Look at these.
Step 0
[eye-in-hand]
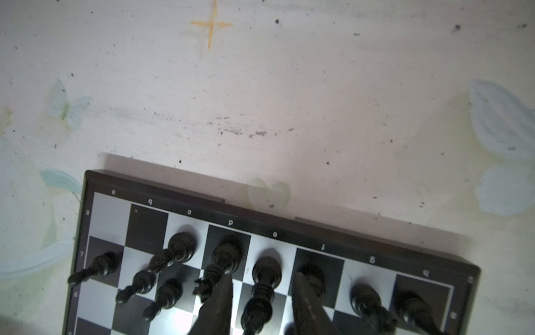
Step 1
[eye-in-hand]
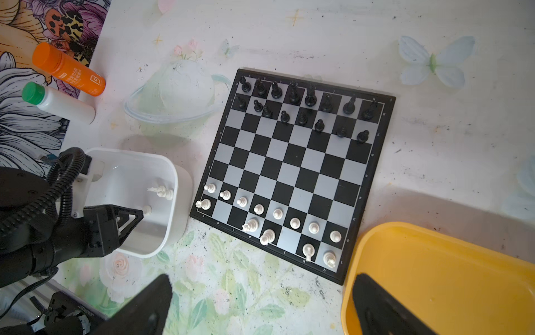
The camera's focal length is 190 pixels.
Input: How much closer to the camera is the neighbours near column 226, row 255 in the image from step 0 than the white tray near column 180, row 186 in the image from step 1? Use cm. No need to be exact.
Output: 20cm.
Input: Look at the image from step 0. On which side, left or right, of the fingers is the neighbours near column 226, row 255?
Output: Left.
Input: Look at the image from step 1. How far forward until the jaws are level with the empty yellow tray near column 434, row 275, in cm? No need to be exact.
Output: ~11cm.
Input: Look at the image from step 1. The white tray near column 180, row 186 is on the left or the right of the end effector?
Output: Left.
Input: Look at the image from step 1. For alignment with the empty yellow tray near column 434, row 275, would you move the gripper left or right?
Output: Right.
